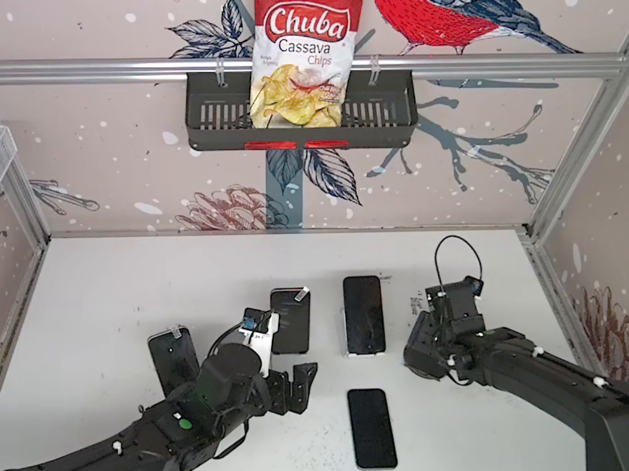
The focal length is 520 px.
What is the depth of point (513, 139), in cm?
109.8
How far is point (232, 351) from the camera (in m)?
0.641
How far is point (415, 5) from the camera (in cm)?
90.0
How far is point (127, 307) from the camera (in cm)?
111.0
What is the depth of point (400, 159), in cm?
114.8
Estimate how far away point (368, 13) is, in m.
0.893
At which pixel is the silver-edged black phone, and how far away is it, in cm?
(363, 294), 97.5 cm
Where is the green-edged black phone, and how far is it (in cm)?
(374, 440), 90.8 cm
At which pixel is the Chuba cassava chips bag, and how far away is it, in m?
(302, 26), 0.842 m
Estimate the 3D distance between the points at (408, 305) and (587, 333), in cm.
37.9
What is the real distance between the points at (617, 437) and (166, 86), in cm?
90.8
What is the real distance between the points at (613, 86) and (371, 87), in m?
0.454
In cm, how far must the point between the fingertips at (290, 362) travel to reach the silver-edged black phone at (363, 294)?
23.7
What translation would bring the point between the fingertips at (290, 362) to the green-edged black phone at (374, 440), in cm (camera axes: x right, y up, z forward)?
15.1, -15.1, 9.0
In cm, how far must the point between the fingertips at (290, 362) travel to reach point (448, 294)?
25.8
